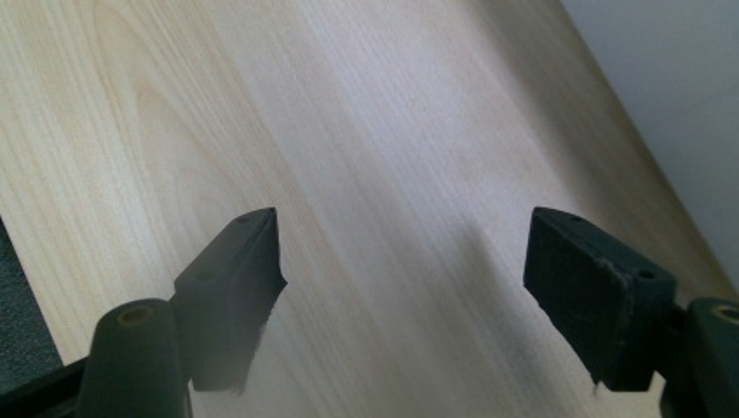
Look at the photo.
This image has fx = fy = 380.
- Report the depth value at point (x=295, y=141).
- 0.143m
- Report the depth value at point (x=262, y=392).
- 0.136m
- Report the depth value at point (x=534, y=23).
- 0.142m
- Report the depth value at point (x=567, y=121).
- 0.139m
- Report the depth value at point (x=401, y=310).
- 0.136m
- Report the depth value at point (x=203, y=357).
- 0.067m
